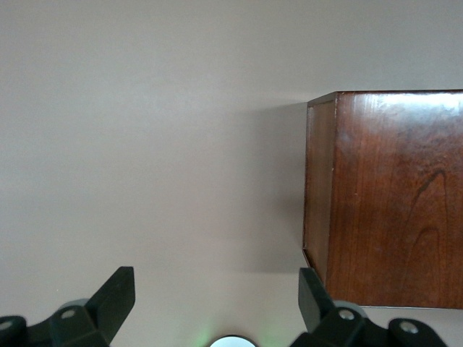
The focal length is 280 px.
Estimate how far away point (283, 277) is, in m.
0.686
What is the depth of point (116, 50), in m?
0.614
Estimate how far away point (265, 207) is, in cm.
65.7
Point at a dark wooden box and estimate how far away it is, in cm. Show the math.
Position in the image: (383, 209)
Edges: (383, 91), (383, 305)
Apparent span = 305 - 91 = 214 px
Actual span ≈ 33.8 cm
Depth = focal length * actual span / apparent span = 280 * 33.8 / 214 = 44.2 cm
